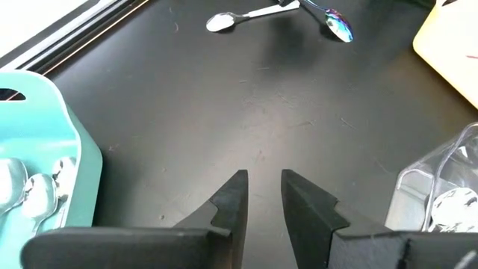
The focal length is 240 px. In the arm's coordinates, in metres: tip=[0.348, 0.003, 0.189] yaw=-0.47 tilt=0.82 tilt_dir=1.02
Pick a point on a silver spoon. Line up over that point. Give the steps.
Silver spoon: at (13, 175)
Where the gripper would land: (236, 228)
Gap right in the picture: about -0.251 m
Gap up in the picture: about 0.051 m
Picture right, in the arm's axes = (cos(yaw), sin(yaw)) = (cos(-0.47), sin(-0.47)) = (0.892, -0.453)
Picture up, in the arm's axes = (-sin(yaw), cos(yaw)) = (0.453, 0.892)
Move = gap right * picture right + gap up * picture up = -0.251 * (0.892, -0.453) + 0.051 * (0.453, 0.892) = (-0.201, 0.159) m
New position = tip + move = (0.348, 0.003) + (-0.201, 0.159) = (0.147, 0.162) m
Distance to move = sqrt((-0.201)^2 + 0.159^2) = 0.256 m
Lined up to begin with (within 0.02 m)? 0.256 >= 0.02, so no
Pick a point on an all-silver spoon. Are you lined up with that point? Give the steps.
All-silver spoon: at (40, 204)
Where the gripper would land: (236, 228)
Gap right in the picture: about -0.216 m
Gap up in the picture: about 0.021 m
Picture right, in the arm's axes = (cos(yaw), sin(yaw)) = (cos(-0.47), sin(-0.47)) = (0.892, -0.453)
Picture up, in the arm's axes = (-sin(yaw), cos(yaw)) = (0.453, 0.892)
Move = gap right * picture right + gap up * picture up = -0.216 * (0.892, -0.453) + 0.021 * (0.453, 0.892) = (-0.183, 0.117) m
New position = tip + move = (0.348, 0.003) + (-0.183, 0.117) = (0.165, 0.120) m
Distance to move = sqrt((-0.183)^2 + 0.117^2) = 0.217 m
Lined up (within 0.02 m)? 0.217 >= 0.02, so no
